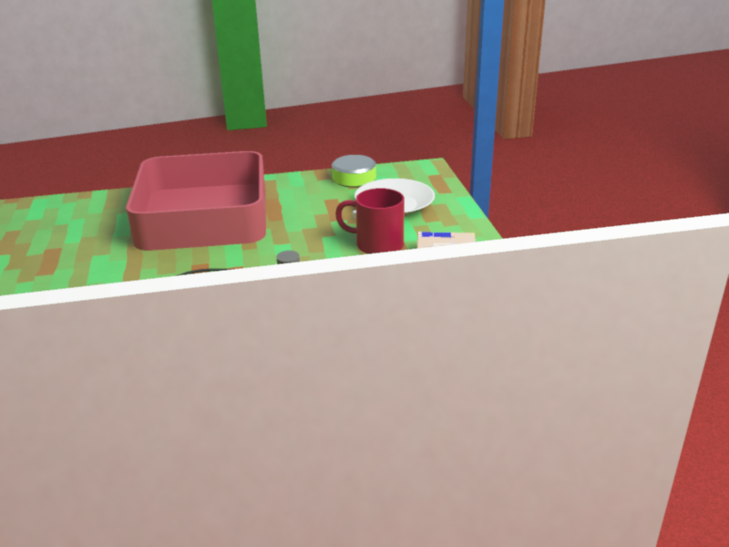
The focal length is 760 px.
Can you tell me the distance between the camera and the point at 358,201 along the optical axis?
1224 mm

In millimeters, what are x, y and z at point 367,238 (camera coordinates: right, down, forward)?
(5, -56, 1211)

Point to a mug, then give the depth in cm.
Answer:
(376, 221), 119.0 cm

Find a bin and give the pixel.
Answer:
(197,191)

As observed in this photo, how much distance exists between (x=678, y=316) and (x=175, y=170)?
0.996 meters

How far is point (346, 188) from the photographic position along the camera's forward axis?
1.444 metres

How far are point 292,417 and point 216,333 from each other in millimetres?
116

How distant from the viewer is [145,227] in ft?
4.026

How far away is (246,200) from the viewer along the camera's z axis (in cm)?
140.0

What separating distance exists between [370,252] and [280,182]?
0.335 meters

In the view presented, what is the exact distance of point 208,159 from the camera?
4.683 ft

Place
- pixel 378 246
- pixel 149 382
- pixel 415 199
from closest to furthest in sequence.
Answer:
pixel 149 382
pixel 378 246
pixel 415 199

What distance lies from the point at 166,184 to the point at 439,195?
51.8 centimetres

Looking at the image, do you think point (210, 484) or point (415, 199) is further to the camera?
point (415, 199)

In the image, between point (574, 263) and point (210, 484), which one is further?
point (210, 484)

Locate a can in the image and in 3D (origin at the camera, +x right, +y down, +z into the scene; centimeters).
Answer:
[354,170], at (-2.0, -19.3, 142.8)

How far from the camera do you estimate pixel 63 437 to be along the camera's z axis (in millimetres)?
649

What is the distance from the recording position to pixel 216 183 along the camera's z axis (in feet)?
4.770

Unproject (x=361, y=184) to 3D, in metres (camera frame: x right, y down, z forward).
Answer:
(-0.006, -0.169, 1.441)

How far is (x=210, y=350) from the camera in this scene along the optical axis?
633 millimetres
